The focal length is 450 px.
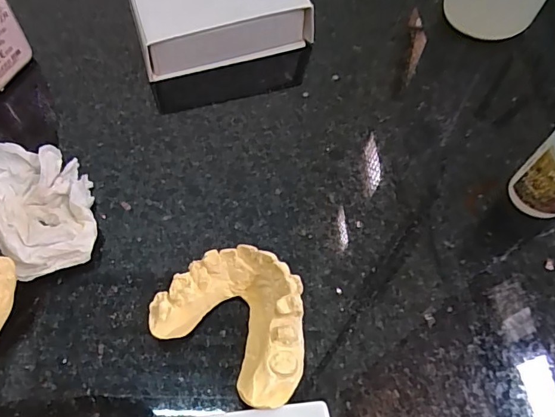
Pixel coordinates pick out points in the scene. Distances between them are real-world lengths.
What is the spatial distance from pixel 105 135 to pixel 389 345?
6.61 inches

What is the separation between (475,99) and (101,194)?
0.193 meters

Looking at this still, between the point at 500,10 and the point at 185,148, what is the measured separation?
17.9cm

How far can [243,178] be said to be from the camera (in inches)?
8.61

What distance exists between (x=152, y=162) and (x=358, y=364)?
132 mm

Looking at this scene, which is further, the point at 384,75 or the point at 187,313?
the point at 384,75

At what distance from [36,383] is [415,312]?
0.152 metres

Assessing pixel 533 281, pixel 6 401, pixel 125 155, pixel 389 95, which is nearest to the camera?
pixel 6 401

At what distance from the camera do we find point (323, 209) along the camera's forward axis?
21.2 centimetres

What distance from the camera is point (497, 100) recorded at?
0.251 metres

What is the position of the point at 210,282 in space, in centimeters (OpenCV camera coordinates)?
(-2.7, 3.0, 17.9)

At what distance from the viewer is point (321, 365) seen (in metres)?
0.176

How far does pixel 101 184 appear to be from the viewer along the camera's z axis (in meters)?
0.211

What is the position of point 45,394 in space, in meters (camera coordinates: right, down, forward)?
(-0.089, 0.071, 0.161)

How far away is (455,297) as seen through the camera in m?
0.195

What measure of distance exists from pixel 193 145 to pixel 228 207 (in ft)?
0.136

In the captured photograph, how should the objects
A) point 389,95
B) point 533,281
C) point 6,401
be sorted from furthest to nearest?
1. point 389,95
2. point 533,281
3. point 6,401

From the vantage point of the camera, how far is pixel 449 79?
0.855 feet

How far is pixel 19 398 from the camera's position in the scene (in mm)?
159

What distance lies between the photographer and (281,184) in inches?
8.57

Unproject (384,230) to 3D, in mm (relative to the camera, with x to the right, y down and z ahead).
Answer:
(45, 10, 209)

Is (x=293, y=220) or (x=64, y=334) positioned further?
(x=293, y=220)

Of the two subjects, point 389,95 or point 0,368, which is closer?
point 0,368
